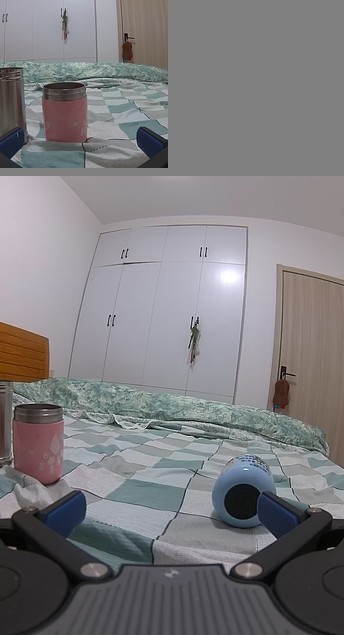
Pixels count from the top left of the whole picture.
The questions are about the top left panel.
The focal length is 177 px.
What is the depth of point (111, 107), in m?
0.596
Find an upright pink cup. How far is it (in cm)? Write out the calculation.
Location: (65, 114)
Endpoints: (64, 81), (64, 142)
Apparent span = 142 - 81 = 61 px
Actual span ~ 10.8 cm
Depth = focal length * actual span / apparent span = 177 * 10.8 / 61 = 31.3 cm
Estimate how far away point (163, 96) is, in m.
0.726
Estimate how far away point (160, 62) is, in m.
2.313
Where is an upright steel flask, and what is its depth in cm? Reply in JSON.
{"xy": [8, 103], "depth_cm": 28.2}
